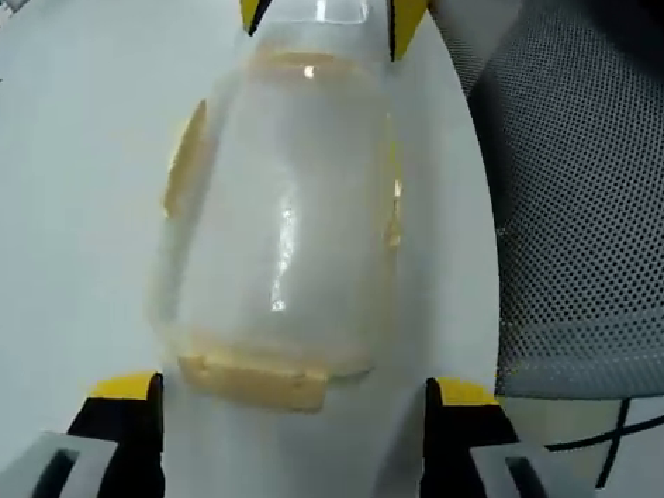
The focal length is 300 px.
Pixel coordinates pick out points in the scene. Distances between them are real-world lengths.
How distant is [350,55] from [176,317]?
0.202m

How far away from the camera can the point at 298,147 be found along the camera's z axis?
15.5cm

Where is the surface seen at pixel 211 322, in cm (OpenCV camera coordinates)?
(-5.4, 3.4, 12.6)

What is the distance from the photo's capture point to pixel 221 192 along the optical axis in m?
0.144

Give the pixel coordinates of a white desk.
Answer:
(37, 175)

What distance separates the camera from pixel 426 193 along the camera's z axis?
0.506 feet

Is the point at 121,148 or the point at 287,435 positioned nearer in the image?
the point at 287,435

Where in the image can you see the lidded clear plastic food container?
(282, 231)

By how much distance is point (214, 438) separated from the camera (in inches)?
4.35

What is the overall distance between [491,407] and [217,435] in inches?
4.54

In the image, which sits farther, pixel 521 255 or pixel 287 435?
pixel 521 255

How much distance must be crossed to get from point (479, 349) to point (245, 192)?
14.5 centimetres

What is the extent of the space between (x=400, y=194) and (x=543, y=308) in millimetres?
103

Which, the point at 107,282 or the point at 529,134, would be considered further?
the point at 529,134

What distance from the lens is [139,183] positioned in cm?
14.1

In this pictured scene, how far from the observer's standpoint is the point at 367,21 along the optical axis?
200 millimetres

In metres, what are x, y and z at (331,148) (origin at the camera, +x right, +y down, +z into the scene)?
(0.000, -0.055, 0.156)

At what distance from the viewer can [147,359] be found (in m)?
0.117

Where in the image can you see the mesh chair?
(618, 204)

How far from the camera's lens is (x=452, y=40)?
0.239m
